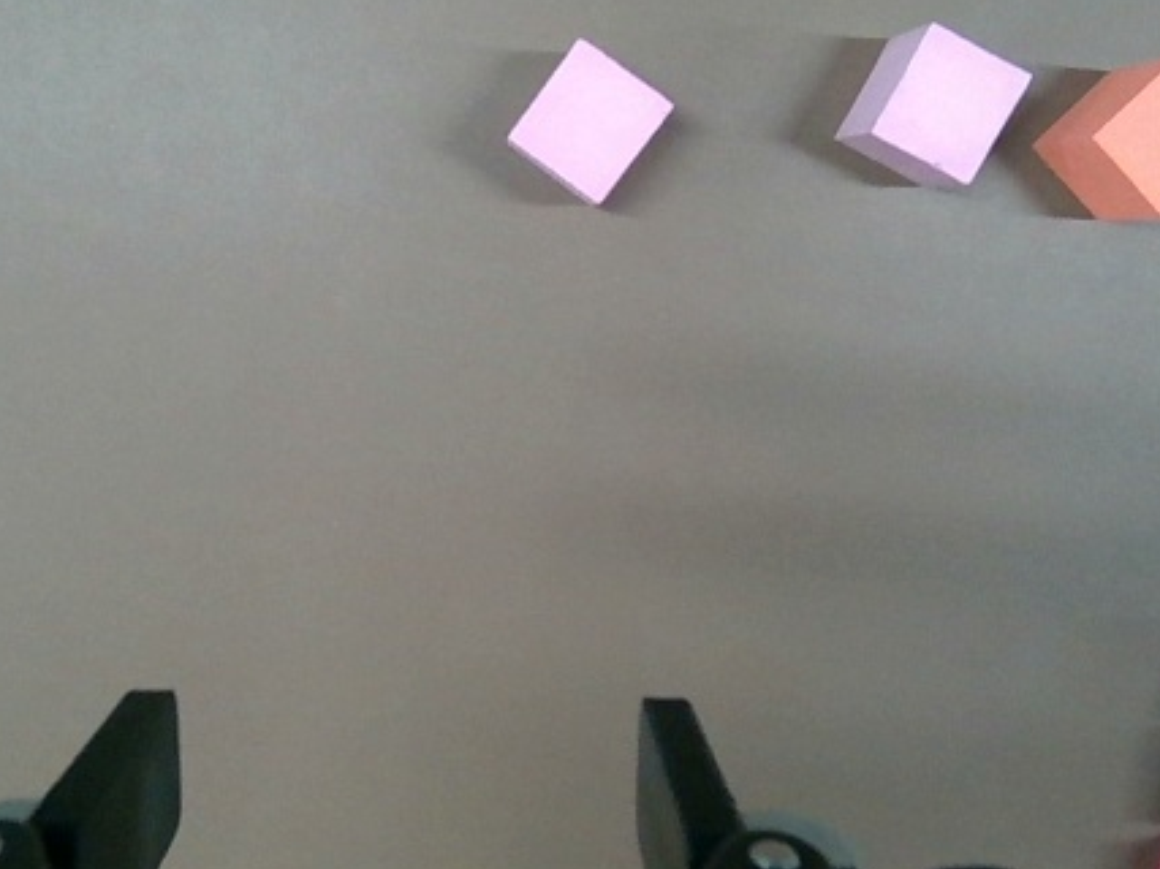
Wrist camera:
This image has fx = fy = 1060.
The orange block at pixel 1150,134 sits 21.2 in from the camera.
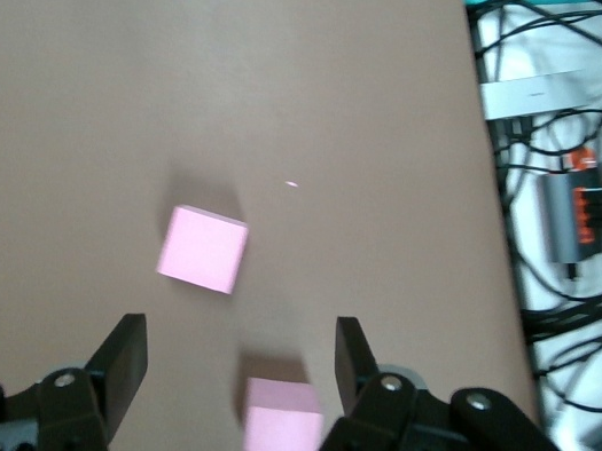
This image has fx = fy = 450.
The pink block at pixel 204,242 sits 15.1 in from the camera.
